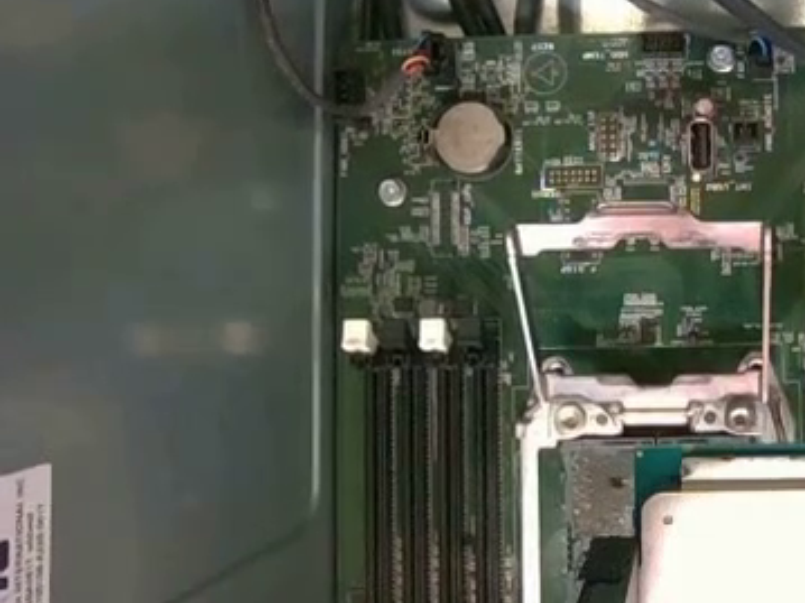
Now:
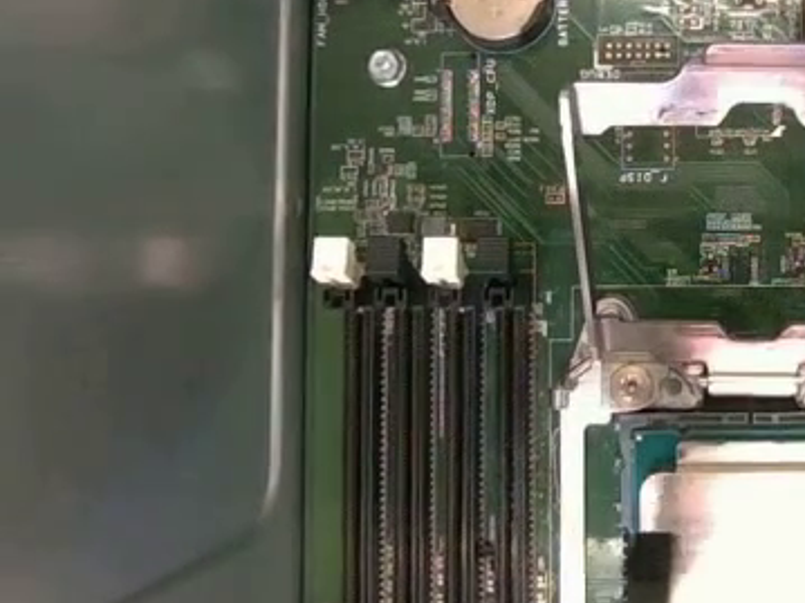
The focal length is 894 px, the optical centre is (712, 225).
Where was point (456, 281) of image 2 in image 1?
[444, 349]
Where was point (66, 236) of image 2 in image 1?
[193, 335]
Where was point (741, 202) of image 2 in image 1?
[648, 285]
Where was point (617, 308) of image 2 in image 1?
[559, 364]
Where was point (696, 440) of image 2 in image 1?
[618, 457]
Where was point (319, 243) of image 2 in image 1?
[347, 324]
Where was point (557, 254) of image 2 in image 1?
[516, 325]
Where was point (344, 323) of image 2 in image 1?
[364, 379]
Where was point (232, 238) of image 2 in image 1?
[286, 322]
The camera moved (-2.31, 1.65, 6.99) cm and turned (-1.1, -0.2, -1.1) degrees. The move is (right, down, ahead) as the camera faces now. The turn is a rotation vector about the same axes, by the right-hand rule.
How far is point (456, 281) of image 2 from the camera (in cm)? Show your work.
In image 1: (444, 349)
Lens distortion: small
With the camera's turn undone = (444, 349) rotated by (1.1, 0.2, 1.1) degrees = (446, 326)
Parallax in y = 326 - 281 = 45 px
Pixels from centre = 326 - 225 = 101 px
Depth = (focal length * move down - pixels from centre * move ahead) / parallax = (894 * 1.65 - 101 * 6.99) / 45 = (1475.1 - 705.99) / 45 = 769.11 / 45 = 17.1 cm
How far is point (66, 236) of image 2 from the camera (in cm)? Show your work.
In image 1: (193, 335)
Lens distortion: too large to triangulate
Depth by eye ≈ 11.9 cm
